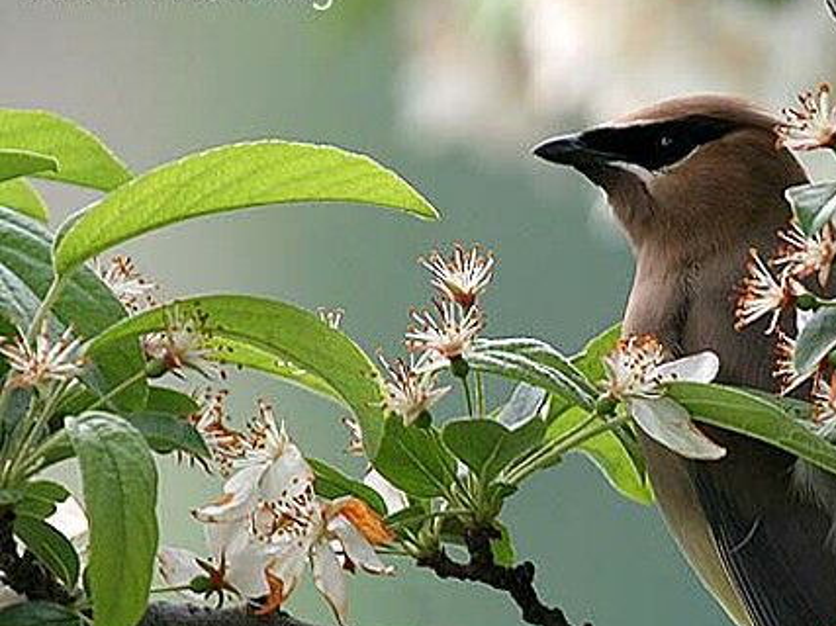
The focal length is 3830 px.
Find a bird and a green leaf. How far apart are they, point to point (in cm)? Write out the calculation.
Bird: pixel (823, 523), depth ≈ 69.2 cm
Green leaf: pixel (232, 192), depth ≈ 55.5 cm
Offset in the image plane ≈ 10.0 cm
Depth offset = 69.2 - 55.5 = 13.7 cm
Total distance = √(offset in the image plane² + depth offset²) = √(10.0² + 13.7²) = 17.0 cm
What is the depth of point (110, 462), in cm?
52.4
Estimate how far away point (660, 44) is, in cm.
93.9
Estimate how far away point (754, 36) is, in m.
0.936
